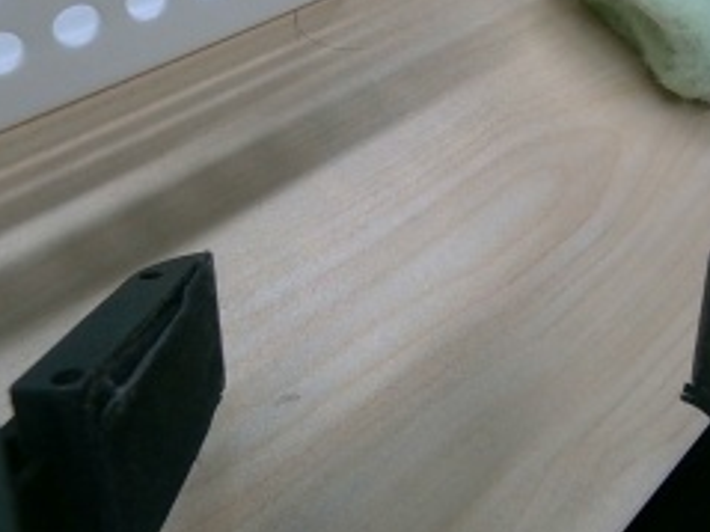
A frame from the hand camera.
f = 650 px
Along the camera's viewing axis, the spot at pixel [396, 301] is 134 mm out.
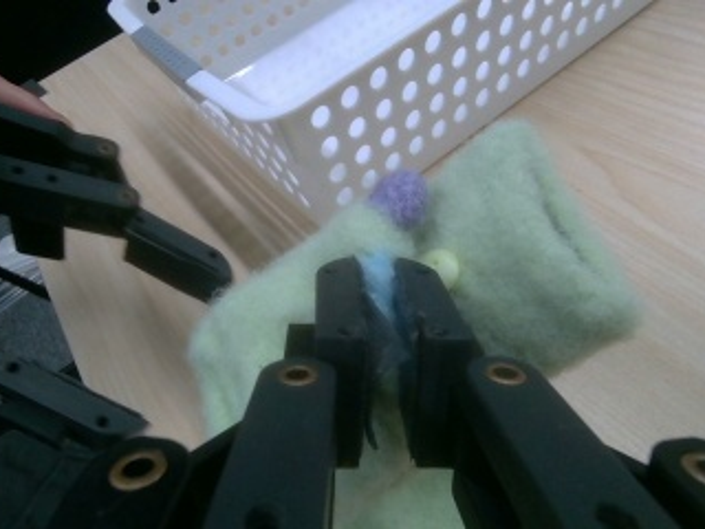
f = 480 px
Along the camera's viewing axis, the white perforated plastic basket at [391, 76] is 197 mm out.
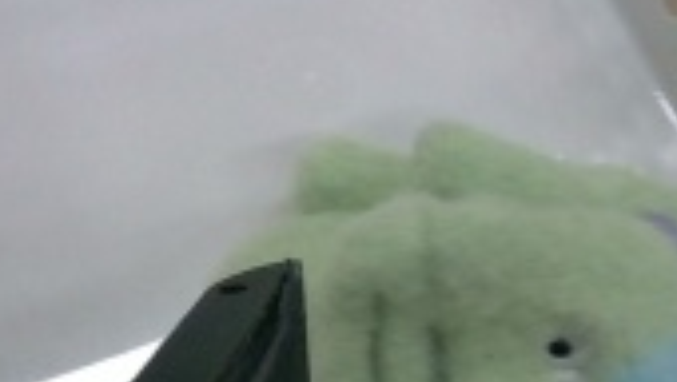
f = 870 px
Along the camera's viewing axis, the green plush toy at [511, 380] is 148 mm out.
